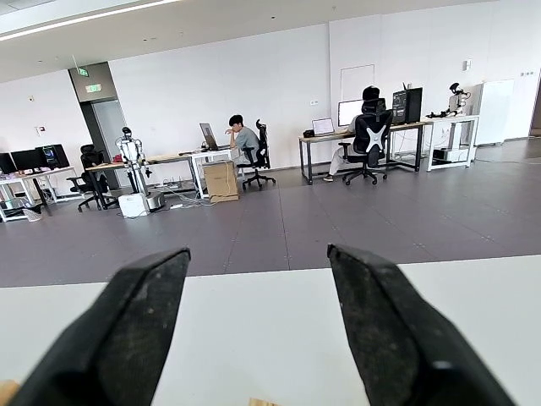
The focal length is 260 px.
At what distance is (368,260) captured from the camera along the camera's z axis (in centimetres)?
7.4

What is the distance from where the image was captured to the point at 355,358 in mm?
81

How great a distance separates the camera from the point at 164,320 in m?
0.077

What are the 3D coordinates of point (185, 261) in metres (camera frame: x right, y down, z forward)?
(-0.030, 0.014, 0.096)

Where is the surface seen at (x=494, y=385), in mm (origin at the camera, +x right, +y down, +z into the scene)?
(44, 31, 48)

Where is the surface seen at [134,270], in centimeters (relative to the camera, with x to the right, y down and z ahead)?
(-3.6, 1.2, 7.0)

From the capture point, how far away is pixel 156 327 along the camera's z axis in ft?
0.238

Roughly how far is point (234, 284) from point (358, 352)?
0.363m

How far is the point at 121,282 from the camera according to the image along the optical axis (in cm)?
6.6

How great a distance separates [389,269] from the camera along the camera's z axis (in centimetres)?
6.9

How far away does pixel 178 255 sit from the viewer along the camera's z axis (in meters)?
0.089

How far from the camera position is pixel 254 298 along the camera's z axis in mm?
389

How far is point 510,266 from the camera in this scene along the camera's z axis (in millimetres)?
365
